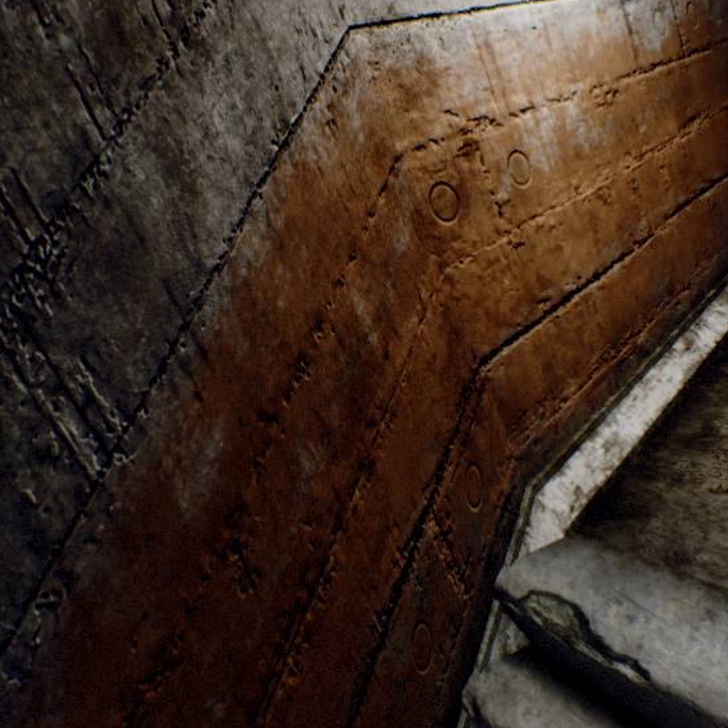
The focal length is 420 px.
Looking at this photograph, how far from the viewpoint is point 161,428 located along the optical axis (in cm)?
84

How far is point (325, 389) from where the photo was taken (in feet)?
3.38

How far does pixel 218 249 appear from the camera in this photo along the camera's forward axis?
0.89 metres

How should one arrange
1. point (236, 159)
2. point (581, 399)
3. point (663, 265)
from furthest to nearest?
point (663, 265) > point (581, 399) > point (236, 159)

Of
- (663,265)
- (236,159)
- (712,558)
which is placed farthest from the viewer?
(663,265)

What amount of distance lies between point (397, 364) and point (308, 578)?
1.85 ft

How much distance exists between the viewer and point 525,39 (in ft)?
4.64

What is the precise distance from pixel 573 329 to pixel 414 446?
81 cm

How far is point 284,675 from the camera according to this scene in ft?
3.24

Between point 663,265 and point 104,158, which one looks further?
point 663,265

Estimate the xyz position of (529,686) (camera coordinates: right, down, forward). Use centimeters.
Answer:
(44, 87, 121)

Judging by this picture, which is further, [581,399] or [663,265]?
[663,265]

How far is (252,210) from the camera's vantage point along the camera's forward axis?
926 millimetres

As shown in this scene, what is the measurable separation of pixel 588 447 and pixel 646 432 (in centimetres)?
28

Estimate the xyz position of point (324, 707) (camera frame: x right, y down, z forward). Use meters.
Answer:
(-0.10, 0.81, 1.04)

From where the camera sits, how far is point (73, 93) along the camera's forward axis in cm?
74

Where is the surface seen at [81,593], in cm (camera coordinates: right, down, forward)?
(-51, 41, 77)

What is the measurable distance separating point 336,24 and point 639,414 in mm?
1668

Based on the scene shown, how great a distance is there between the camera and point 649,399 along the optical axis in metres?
1.72

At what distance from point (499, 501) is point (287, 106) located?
1.26m

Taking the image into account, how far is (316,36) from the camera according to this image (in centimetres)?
100

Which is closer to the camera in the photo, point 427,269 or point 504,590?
point 427,269

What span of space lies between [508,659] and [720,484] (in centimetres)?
83
